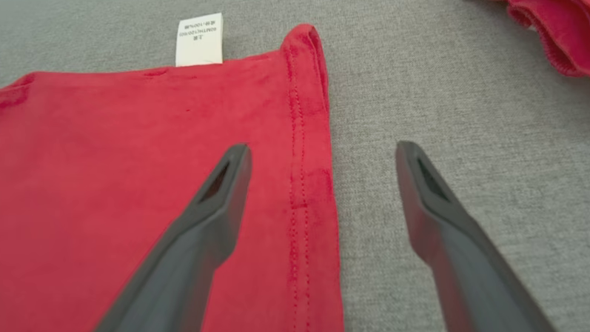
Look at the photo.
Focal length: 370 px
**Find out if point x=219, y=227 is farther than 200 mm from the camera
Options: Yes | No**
No

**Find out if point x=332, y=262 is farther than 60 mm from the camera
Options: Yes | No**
Yes

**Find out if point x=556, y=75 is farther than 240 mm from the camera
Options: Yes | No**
No

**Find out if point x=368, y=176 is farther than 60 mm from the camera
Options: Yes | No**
Yes

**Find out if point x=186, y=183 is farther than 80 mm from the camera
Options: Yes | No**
Yes

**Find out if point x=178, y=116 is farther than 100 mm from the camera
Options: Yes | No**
Yes

